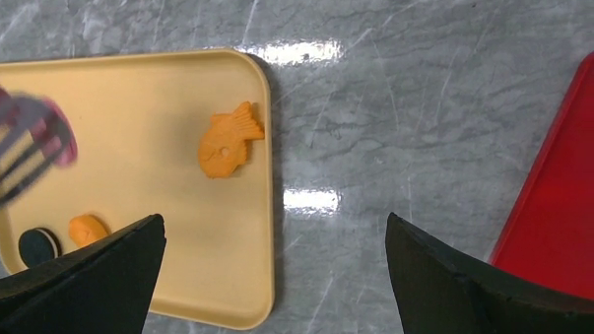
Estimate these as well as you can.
lateral correction for the tray located at (139, 110): left by 11.8 cm
gap fingertips the tan-orange cookie located at (223, 151): 14.7 cm
required lateral move for the black round cookie located at (38, 246): left
measured depth of the black round cookie located at (38, 246): 37.7 cm
